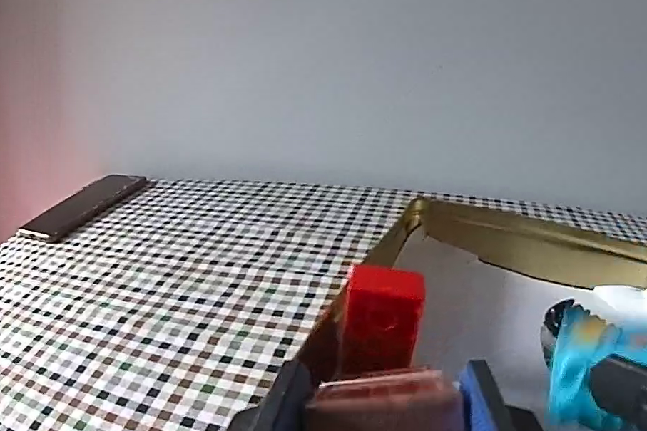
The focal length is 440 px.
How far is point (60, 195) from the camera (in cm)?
52.3
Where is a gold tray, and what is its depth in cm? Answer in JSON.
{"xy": [539, 242], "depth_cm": 28.9}
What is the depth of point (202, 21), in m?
0.404
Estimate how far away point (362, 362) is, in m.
0.187
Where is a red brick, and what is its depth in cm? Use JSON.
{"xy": [384, 320], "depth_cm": 17.7}
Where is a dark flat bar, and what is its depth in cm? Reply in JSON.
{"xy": [86, 217], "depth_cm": 36.4}
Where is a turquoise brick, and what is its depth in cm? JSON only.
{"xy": [571, 378], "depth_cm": 13.6}
